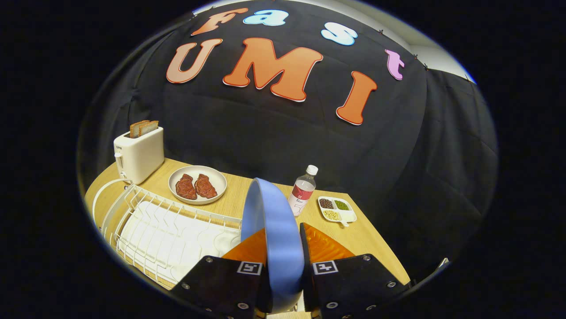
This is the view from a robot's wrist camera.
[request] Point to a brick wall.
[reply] I can't see the brick wall here.
[request] Point to a wooden table.
[reply] <371, 239>
[request] The blue plate is how far from the camera? Tell me briefly.
[reply] Its depth is about 0.098 m.
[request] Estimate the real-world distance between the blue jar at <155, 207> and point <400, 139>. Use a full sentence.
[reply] I'd need a view that shows the blue jar, and this one doesn't.
[request] Where in the image can you see the grey plate?
[reply] <216, 179>
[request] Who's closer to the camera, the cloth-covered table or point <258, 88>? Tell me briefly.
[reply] I can't find the cloth-covered table in this picture.
